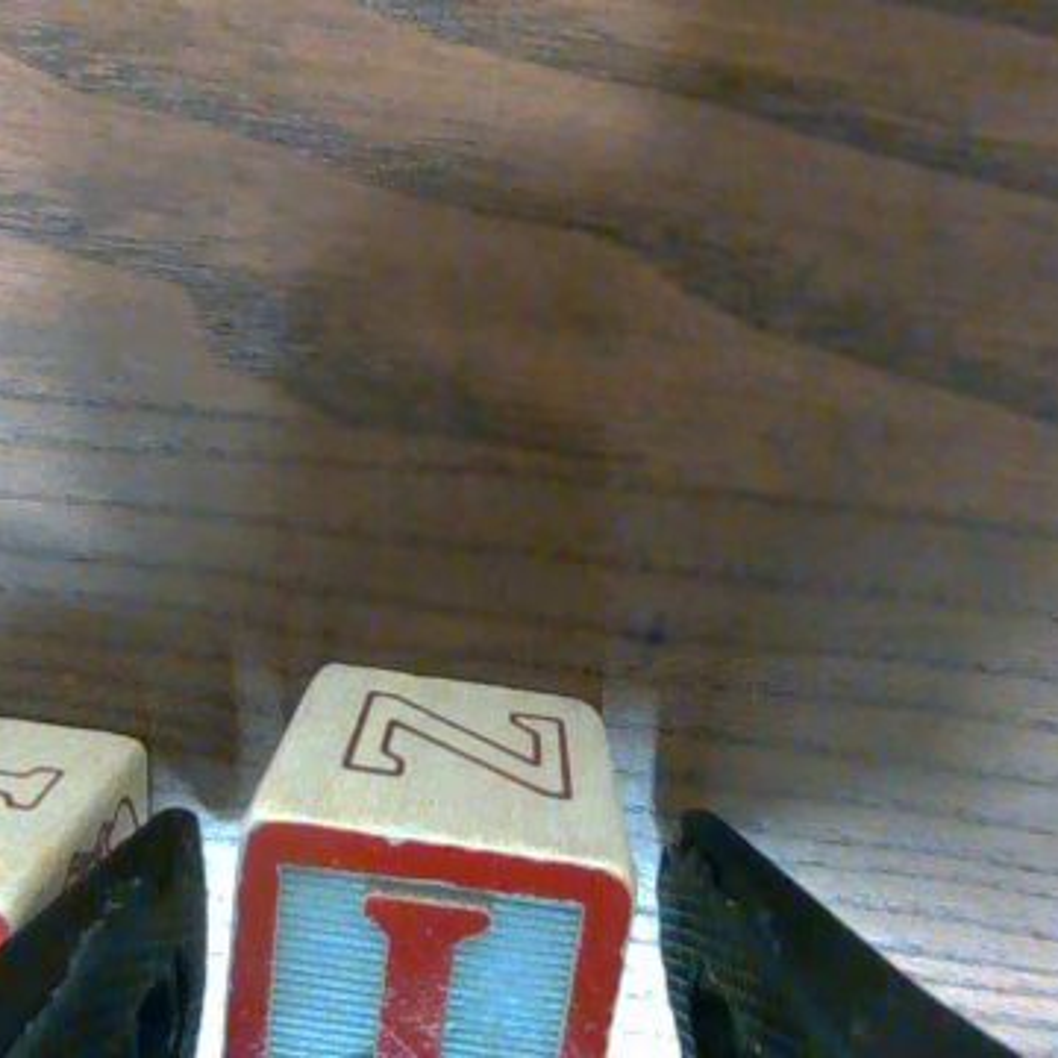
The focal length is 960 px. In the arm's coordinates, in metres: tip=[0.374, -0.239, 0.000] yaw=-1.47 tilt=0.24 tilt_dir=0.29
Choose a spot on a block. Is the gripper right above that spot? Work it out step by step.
Block: at (433, 900)
Spot straight below the gripper: (415, 868)
Gap right in the picture ~ 0.002 m
Gap up in the picture ~ 0.011 m (as if seen from straight overhead; perspective puts the point's pixel below the landing spot)
Picture right, in the arm's axes = (cos(yaw), sin(yaw)) = (cos(-1.47), sin(-1.47)) = (0.101, -0.995)
Picture up, in the arm's axes = (-sin(yaw), cos(yaw)) = (0.995, 0.101)
Move = gap right * picture right + gap up * picture up = 0.002 * (0.101, -0.995) + 0.011 * (0.995, 0.101) = (0.011, -0.001) m
Target = tip + move = (0.374, -0.239) + (0.011, -0.001) = (0.385, -0.240) m
Distance to move = sqrt(0.011**2 + (-0.001)**2) = 0.011 m
Lined up (within 0.02 m)? 0.011 < 0.02, so yes
